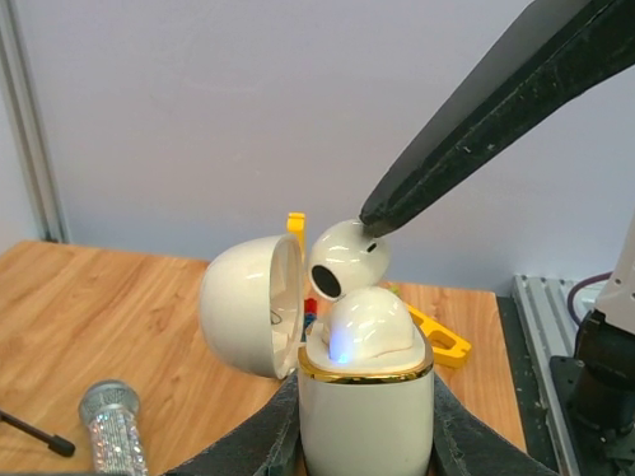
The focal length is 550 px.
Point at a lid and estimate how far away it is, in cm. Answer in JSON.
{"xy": [252, 283], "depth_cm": 8.2}
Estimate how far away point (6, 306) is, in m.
0.67
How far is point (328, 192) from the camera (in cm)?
80.6
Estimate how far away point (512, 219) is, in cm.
80.7
